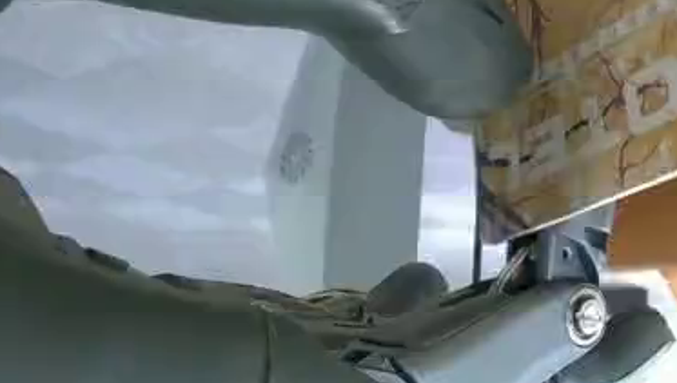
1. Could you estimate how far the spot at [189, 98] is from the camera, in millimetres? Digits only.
2314
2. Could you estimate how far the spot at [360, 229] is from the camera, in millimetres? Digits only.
1250
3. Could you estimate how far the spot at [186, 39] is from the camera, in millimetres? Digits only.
1979
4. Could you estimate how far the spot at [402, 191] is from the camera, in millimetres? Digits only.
1307
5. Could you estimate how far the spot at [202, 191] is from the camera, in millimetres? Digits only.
3210
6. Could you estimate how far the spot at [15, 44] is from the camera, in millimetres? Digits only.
2137
